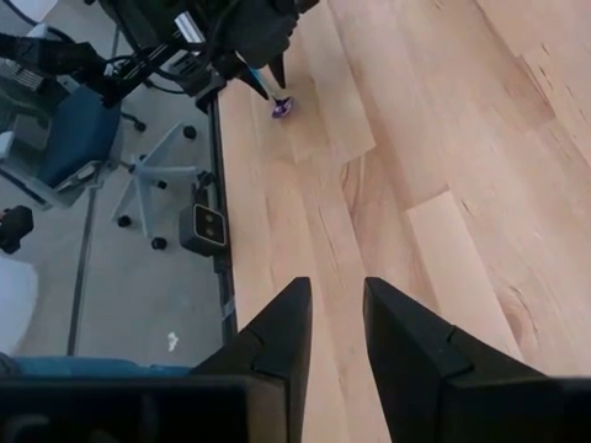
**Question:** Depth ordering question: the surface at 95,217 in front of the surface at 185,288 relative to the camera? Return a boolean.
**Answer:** false

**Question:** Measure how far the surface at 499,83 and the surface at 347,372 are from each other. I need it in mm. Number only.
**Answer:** 282

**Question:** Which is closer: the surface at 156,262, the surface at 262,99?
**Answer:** surface at 262,99

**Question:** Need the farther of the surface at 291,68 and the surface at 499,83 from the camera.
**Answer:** surface at 291,68

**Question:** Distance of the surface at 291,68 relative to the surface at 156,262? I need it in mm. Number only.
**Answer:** 1744

